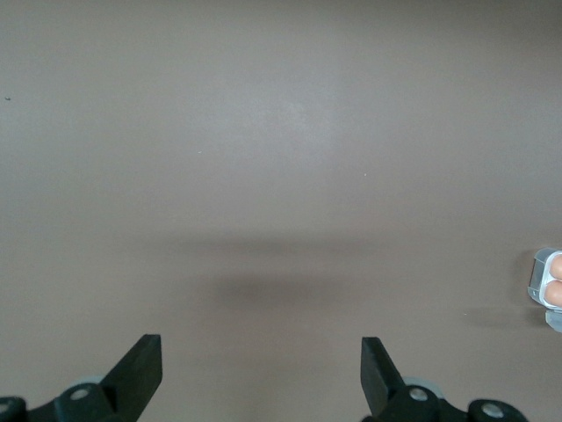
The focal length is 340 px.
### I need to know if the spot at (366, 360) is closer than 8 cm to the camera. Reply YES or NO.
NO

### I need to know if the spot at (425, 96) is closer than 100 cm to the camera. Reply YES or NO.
YES

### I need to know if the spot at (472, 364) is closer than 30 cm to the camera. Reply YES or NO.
NO

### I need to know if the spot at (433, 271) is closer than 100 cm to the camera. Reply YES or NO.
YES

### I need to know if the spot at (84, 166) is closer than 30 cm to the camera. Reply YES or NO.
NO

